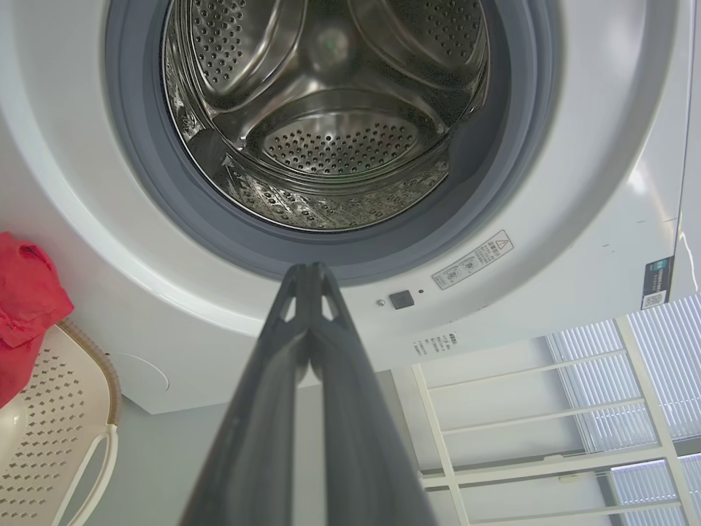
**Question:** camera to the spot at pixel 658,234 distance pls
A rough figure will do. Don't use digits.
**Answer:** Thirty-three centimetres

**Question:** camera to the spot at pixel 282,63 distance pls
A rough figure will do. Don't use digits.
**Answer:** Fifty-nine centimetres

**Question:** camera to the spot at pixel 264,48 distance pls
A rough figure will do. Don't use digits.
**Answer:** Fifty-seven centimetres

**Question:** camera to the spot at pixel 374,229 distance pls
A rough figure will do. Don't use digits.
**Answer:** Forty-one centimetres

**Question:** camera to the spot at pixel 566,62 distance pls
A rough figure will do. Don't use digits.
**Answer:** Twenty-six centimetres

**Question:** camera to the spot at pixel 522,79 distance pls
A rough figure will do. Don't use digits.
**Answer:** Twenty-six centimetres

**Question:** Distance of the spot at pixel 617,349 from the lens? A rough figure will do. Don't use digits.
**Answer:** Two hundred thirty-four centimetres

